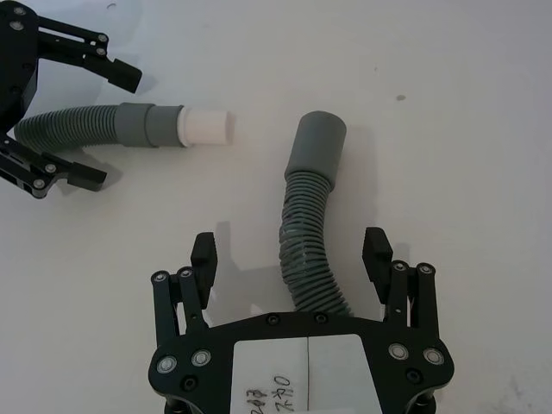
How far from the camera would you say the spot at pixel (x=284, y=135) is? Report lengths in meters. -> Its depth is about 0.193 m.
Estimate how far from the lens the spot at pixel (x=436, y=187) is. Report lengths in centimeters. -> Looks like 17.1 cm.
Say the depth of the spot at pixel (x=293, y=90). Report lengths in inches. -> The depth is 8.0 in.
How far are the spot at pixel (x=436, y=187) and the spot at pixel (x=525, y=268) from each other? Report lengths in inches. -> Estimated: 2.1 in.
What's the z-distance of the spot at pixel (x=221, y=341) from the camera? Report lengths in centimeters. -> About 10.8 cm from the camera.
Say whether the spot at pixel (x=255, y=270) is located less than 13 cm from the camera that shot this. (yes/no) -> no
